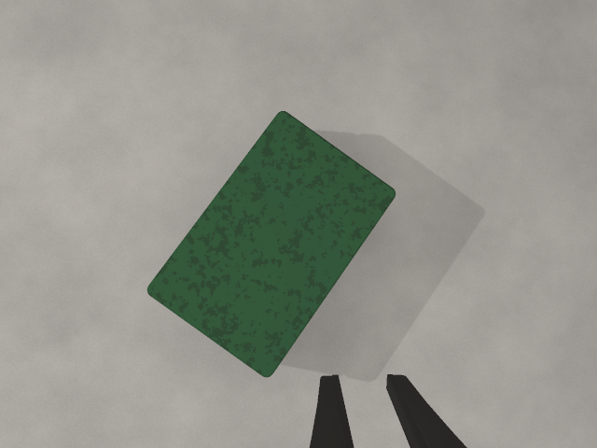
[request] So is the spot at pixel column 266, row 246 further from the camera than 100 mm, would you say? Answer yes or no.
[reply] Yes
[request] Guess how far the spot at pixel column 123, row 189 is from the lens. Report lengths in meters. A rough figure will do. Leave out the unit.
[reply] 0.20
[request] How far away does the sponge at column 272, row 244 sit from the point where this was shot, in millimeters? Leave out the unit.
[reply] 180
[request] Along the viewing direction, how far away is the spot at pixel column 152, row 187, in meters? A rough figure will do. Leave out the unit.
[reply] 0.20
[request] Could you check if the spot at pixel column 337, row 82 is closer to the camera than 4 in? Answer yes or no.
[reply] No
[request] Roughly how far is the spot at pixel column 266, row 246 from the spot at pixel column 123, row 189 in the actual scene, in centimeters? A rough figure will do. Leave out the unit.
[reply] 9
